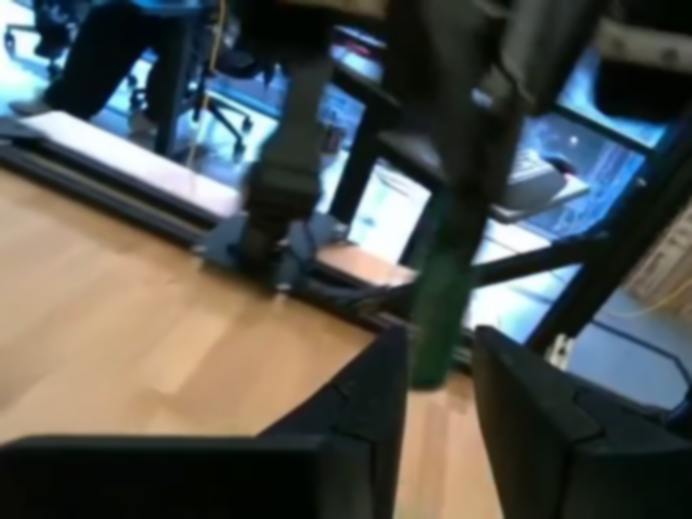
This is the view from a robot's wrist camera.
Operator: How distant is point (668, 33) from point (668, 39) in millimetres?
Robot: ~5 millimeters.
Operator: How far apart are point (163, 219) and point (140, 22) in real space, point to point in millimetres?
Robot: ~1861 millimeters.
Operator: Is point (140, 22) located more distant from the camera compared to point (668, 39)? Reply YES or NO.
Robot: YES.
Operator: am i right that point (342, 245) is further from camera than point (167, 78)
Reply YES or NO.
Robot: NO.
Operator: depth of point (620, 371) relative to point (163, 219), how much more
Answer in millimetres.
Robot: ~1713 millimeters.
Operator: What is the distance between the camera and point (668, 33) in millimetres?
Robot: ~162 millimeters.
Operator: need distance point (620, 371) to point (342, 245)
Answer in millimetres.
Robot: ~2259 millimeters.
